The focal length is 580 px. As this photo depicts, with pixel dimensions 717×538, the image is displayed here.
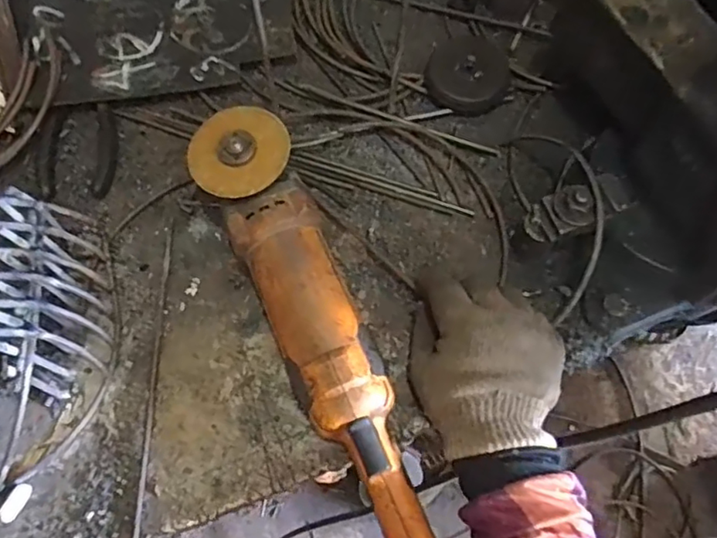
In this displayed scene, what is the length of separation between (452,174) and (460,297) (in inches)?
6.38

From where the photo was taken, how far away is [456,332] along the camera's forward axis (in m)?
0.398

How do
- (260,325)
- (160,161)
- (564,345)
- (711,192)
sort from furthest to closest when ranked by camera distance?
1. (160,161)
2. (260,325)
3. (564,345)
4. (711,192)

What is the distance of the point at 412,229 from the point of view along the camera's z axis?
514 mm

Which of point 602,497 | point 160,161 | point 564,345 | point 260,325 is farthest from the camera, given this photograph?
point 602,497

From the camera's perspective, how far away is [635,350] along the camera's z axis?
136.7cm

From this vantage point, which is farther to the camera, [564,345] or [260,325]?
[260,325]

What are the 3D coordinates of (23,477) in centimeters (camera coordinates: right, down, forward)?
(-24.1, 15.0, 42.1)

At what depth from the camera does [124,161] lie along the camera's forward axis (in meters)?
0.542

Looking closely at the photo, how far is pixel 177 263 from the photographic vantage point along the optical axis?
1.637 feet

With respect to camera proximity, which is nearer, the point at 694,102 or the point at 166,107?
the point at 694,102

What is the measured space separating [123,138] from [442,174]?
30.0 cm

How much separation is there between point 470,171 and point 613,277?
15.5 centimetres

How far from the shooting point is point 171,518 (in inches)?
16.16

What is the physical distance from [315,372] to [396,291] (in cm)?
12.5

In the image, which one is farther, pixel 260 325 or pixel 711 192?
pixel 260 325

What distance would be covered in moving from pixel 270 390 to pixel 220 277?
10.9 cm

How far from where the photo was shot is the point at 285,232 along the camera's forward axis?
435mm

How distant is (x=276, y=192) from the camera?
44.0 centimetres

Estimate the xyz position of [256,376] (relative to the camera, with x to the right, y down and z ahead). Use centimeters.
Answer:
(-8.1, 8.5, 45.9)

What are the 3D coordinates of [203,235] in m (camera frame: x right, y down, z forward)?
(-0.136, -0.029, 0.512)

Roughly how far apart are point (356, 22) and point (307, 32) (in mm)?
53

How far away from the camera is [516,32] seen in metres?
0.594
